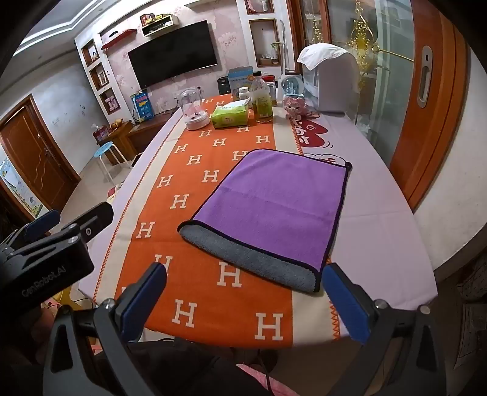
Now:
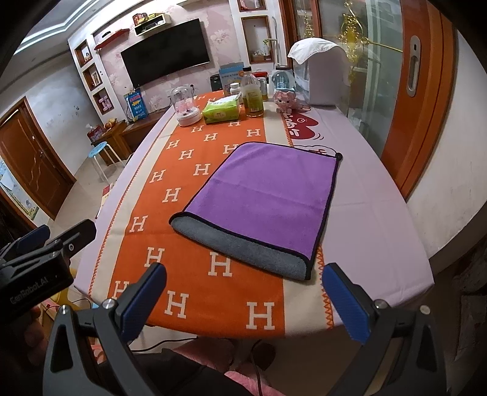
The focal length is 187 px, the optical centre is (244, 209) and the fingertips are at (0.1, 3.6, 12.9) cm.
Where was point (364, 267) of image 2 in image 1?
[371, 277]
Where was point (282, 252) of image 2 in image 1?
[292, 264]
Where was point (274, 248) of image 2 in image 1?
[283, 260]
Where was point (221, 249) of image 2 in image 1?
[230, 260]
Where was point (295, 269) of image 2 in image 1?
[304, 281]
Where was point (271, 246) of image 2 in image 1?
[281, 257]
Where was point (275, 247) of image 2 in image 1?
[284, 259]
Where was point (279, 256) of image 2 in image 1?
[289, 268]
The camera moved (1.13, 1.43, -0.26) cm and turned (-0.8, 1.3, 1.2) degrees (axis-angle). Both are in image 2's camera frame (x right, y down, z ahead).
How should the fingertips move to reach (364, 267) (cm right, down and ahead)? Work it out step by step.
Same point in image 1: (371, 277)
Lens distortion: too large to triangulate
Estimated depth ≈ 27.1 cm
Right of the camera ≈ 21.4 cm
Down from the camera ≈ 10.4 cm
From the fingertips = (right, down, depth) − fingertips = (21.4, 10.4, 27.1) − (0.1, 3.6, 12.9) = (21.3, 6.8, 14.2) cm
Would the fingertips close on that exact spot? no
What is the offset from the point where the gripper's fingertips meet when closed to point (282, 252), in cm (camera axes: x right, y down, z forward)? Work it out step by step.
Same point in image 1: (292, 264)
Lens distortion: small
Corrected for the turn = (292, 264) rotated by (0.8, -1.3, -1.2) degrees = (288, 260)
Parallax in y = 260 − 252 = 8 px, too small to triangulate
Estimated depth ≈ 31.0 cm
Right of the camera ≈ 6.6 cm
Down from the camera ≈ 7.5 cm
From the fingertips = (right, down, depth) − fingertips = (6.6, 7.5, 31.0) − (0.1, 3.6, 12.9) = (6.5, 3.9, 18.1) cm
Would the fingertips close on that exact spot? no
